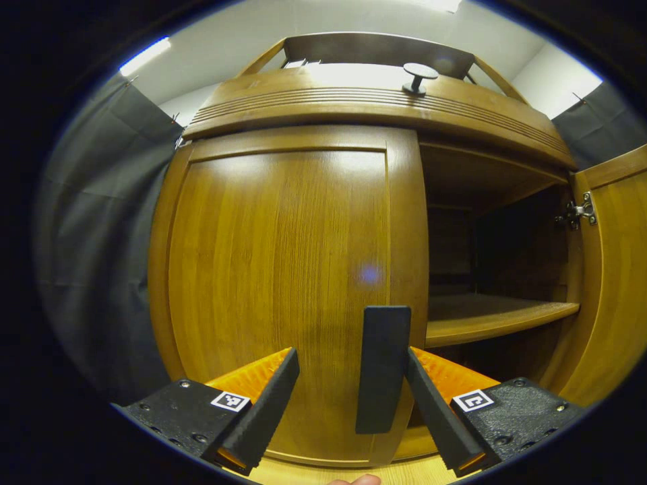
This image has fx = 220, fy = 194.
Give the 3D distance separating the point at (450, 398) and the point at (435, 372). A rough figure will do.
The direct distance between the point at (450, 398) and the point at (435, 372) works out to 3 cm.

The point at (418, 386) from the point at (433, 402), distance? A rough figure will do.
Measured in 3D, the distance from the point at (418, 386) to the point at (433, 402) is 3 cm.

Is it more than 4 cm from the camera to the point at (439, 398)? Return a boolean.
true

